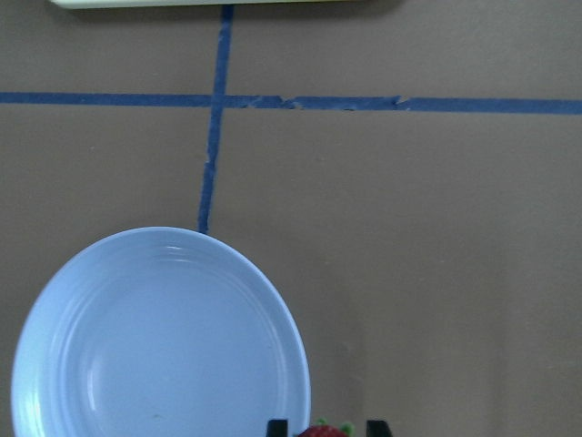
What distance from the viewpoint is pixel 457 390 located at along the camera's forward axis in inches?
10.15

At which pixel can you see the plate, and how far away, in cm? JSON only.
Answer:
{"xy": [159, 346], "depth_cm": 29.1}

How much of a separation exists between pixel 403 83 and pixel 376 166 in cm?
6.1

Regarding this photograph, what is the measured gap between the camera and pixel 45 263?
320 mm

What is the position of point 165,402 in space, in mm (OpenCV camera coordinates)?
(-86, 126, 285)

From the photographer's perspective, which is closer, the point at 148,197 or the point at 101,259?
the point at 101,259

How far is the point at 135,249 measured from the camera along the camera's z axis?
0.290m

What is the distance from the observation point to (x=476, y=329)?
0.261 metres

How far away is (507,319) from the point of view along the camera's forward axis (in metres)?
0.259

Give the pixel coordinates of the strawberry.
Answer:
(325, 430)

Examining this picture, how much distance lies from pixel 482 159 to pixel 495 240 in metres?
0.053

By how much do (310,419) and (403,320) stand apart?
0.284ft

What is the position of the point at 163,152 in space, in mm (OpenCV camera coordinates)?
(-97, -48, 315)

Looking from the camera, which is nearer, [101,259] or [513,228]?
[513,228]

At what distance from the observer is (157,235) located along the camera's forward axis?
281 mm

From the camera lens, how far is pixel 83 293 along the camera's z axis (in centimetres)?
29.5

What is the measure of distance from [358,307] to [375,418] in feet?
0.225

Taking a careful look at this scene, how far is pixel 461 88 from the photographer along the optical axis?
0.283 meters

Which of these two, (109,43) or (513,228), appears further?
(109,43)
